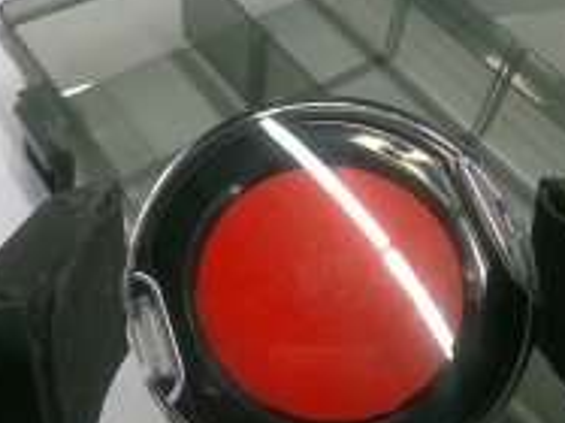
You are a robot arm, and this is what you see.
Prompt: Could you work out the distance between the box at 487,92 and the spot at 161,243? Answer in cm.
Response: approximately 17 centimetres

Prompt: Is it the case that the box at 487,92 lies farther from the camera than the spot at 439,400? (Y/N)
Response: Y

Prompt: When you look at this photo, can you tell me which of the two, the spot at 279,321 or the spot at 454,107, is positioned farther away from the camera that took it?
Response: the spot at 454,107

